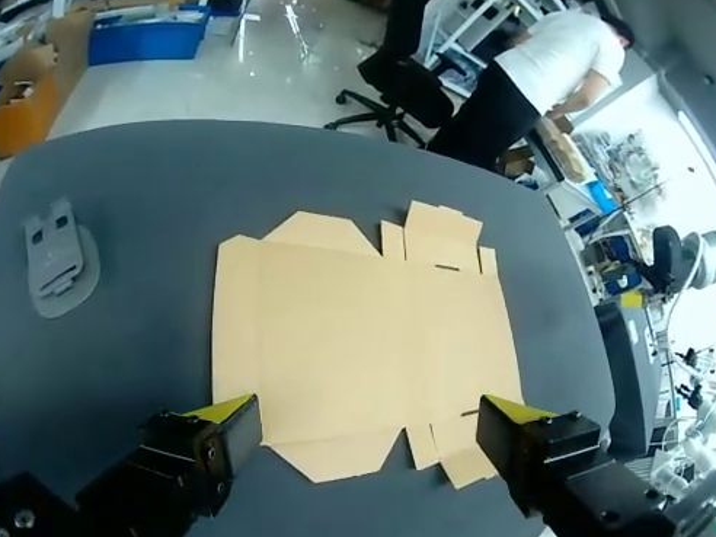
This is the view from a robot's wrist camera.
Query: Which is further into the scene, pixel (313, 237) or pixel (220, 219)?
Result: pixel (313, 237)
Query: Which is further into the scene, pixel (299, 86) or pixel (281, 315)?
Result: pixel (299, 86)
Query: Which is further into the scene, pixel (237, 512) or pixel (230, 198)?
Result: pixel (230, 198)
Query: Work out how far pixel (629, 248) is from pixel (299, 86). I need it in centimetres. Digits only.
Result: 408.2
